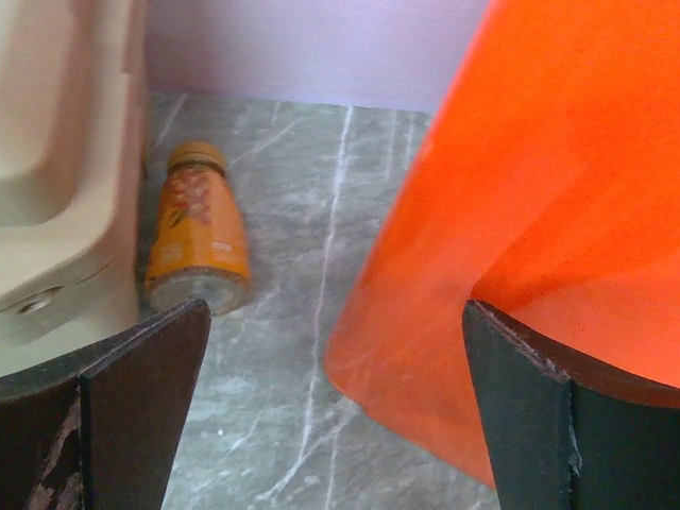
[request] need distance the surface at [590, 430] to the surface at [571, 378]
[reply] 1.1 centimeters
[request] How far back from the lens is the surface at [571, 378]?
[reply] 7.9 centimeters
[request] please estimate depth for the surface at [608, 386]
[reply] 7.5 centimeters
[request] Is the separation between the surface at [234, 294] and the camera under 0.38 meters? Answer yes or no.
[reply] yes
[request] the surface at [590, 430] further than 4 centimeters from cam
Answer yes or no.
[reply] yes
